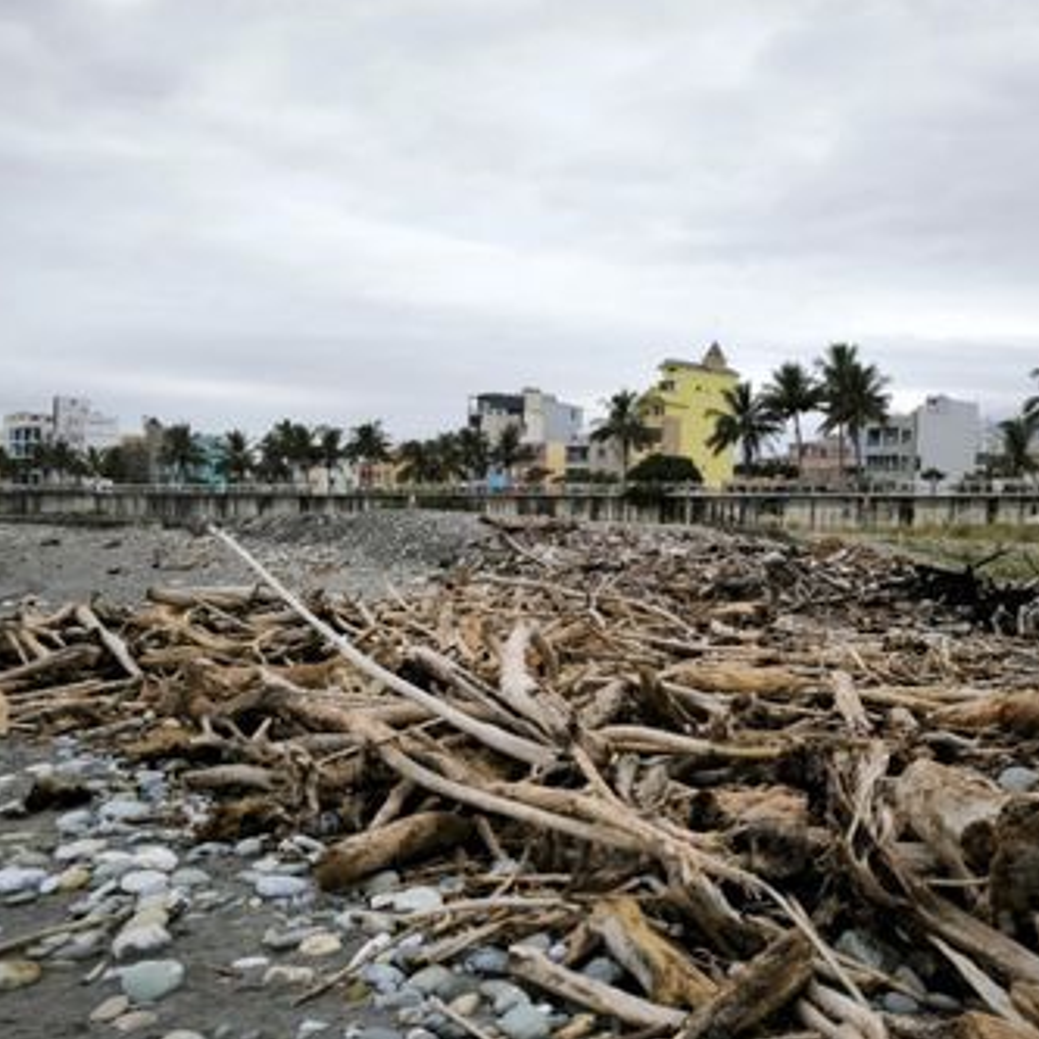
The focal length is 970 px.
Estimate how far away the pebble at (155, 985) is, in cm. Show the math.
Endpoints: (118, 981), (184, 981)
Physical span ≈ 24.0 cm
Span in the image = 184 - 118 = 66 px
Distance from the camera = focal length × physical span / span in the image = 970 × 24.0 / 66 = 352.7 cm
